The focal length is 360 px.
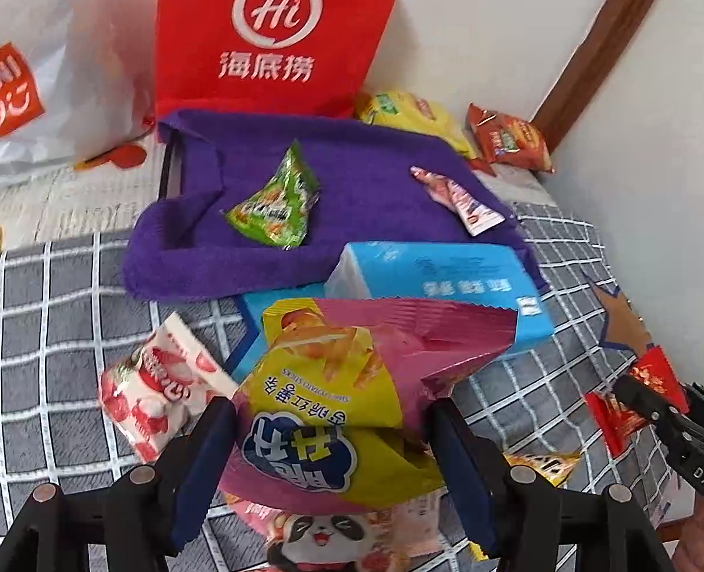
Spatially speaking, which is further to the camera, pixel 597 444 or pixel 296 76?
pixel 296 76

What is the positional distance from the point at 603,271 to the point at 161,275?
0.57 m

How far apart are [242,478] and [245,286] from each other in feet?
0.47

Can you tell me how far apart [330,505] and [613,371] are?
37.3 centimetres

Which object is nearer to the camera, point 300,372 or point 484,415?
point 300,372

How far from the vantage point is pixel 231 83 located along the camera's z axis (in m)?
0.31

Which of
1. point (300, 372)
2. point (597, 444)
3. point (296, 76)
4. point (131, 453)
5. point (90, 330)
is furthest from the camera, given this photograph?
point (296, 76)

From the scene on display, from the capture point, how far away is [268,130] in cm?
35.2

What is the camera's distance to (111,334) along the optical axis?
0.634ft

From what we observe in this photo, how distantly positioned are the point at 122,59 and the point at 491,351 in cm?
39.2

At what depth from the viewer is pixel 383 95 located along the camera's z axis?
436 millimetres

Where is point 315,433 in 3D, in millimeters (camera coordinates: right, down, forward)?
(-10, 43, 99)

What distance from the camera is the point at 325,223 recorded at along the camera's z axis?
0.31 metres

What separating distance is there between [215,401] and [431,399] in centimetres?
6.6

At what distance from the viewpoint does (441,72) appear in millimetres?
489

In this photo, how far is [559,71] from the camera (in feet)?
1.72

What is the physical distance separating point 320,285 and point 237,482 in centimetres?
17.1

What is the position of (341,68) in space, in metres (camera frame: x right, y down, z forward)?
(-0.007, -0.234, 0.335)

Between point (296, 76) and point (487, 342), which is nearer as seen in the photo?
point (487, 342)

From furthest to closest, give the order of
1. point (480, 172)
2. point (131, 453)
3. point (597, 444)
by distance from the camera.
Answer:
point (480, 172) > point (597, 444) > point (131, 453)

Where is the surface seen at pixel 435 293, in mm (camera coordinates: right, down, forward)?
(52, 4, 219)

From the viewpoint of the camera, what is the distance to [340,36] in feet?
0.99

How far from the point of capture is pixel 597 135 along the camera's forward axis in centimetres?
53.6
